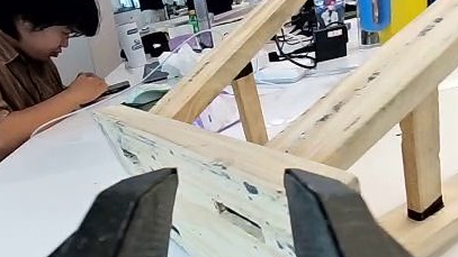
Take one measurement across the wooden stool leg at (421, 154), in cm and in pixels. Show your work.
Real size: about 2.3 cm
Edges: (403, 155), (438, 154)
Size in pixels = sqrt((438 - 403)^2 + (155 - 154)^2) = 35 px
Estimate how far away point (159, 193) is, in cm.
8.4
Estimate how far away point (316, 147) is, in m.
0.154
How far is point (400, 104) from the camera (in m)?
0.154
